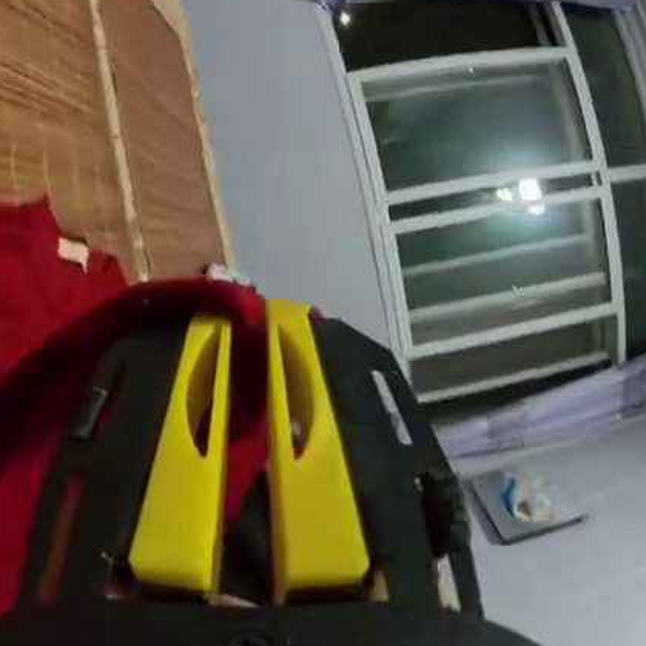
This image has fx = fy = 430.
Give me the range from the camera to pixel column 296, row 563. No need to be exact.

About 6 cm from the camera.

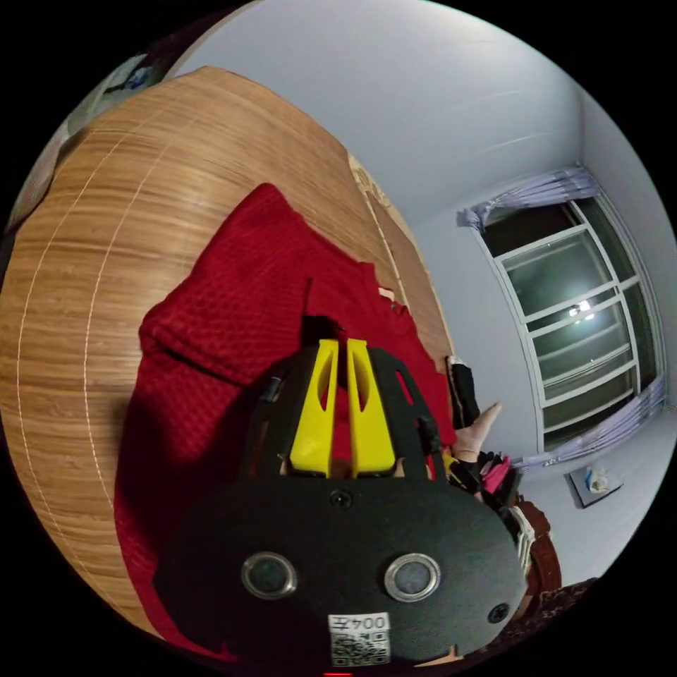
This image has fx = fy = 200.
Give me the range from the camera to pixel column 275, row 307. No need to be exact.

About 17 cm from the camera.

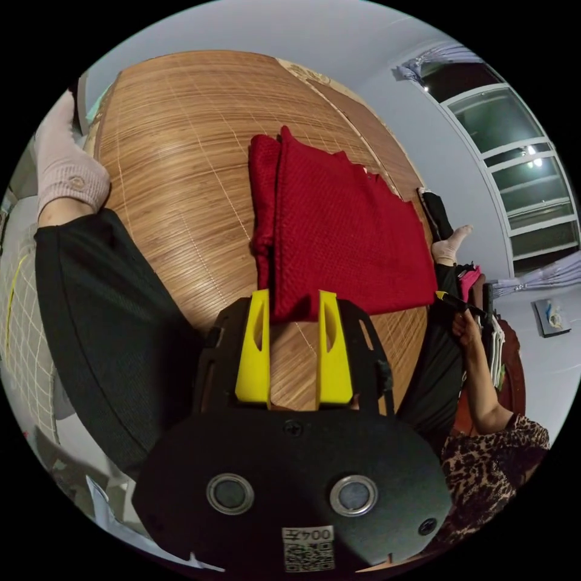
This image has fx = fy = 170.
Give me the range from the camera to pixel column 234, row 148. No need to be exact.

About 23 cm from the camera.

